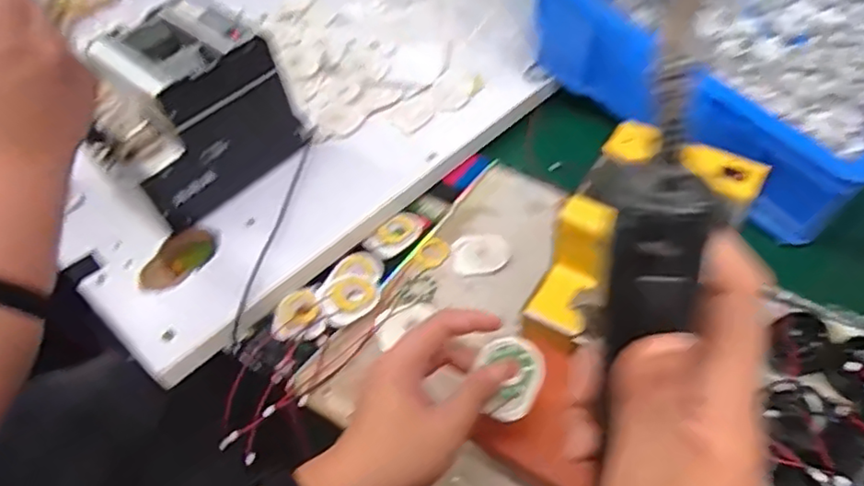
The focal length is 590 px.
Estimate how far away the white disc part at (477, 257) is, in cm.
62.5
